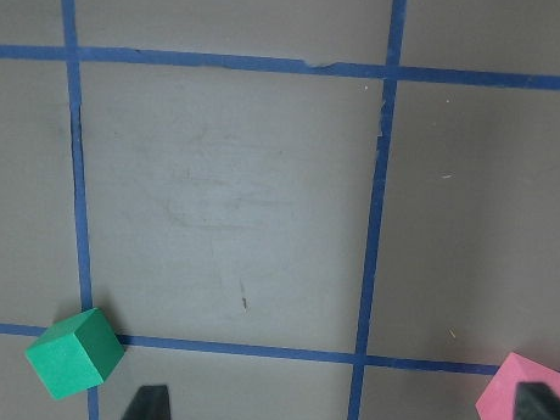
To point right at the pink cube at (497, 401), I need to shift 5.7 in to the right and 5.6 in down.
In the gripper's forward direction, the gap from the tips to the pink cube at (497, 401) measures 11.4 in.
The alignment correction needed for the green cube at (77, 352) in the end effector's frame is 7.7 in to the left and 3.8 in down.
